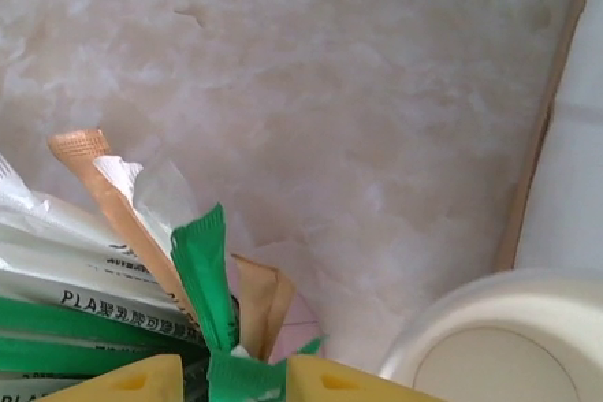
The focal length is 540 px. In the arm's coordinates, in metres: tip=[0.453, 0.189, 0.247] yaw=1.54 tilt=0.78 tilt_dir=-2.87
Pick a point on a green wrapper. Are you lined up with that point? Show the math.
Green wrapper: pixel (211, 282)
Going straight down, the gripper lands at: (256, 375)
Offset right in the picture ≈ -0.011 m
Offset up in the picture ≈ 0.019 m
Picture right, in the arm's axes = (cos(yaw), sin(yaw)) = (cos(1.54), sin(1.54)) = (0.031, 1.000)
Picture up, in the arm's axes = (-sin(yaw), cos(yaw)) = (-1.000, 0.031)
Move = offset right × picture right + offset up × picture up = -0.011 × (0.031, 1.000) + 0.019 × (-1.000, 0.031) = (-0.019, -0.010) m
Goal = tip + move = (0.453, 0.189) + (-0.019, -0.010) = (0.434, 0.179) m
Length of the move = √((-0.019)² + (-0.010)²) = 0.021 m
Lined up (within 0.02 m)? 0.021 ≥ 0.02, so no
